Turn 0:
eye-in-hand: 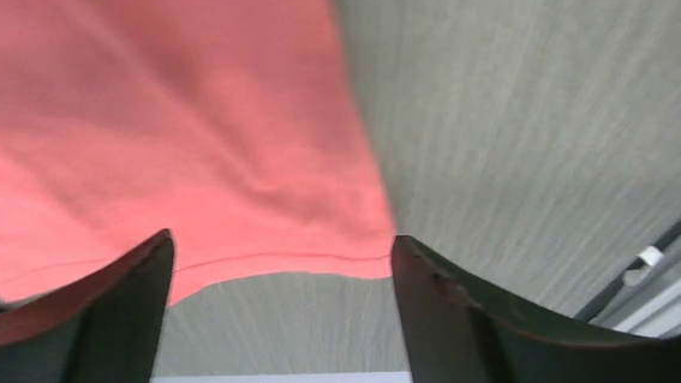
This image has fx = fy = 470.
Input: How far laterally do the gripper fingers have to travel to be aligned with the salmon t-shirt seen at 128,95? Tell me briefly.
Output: Something like 51 millimeters left.
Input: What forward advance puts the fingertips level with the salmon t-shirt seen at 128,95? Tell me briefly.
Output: Something like 39 millimeters.
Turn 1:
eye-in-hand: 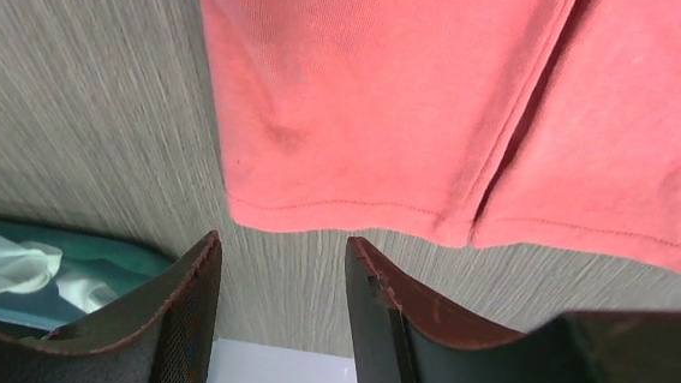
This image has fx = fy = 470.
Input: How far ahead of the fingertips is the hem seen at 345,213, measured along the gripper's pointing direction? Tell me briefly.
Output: Approximately 64 millimeters.
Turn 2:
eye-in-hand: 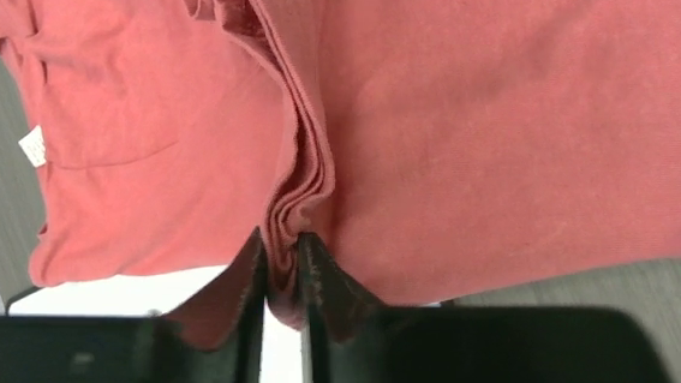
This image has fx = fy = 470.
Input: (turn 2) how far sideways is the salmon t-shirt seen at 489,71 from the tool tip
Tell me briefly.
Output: Close to 83 millimeters right.
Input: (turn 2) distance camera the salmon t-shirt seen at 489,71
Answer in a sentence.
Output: I'd say 193 millimeters.
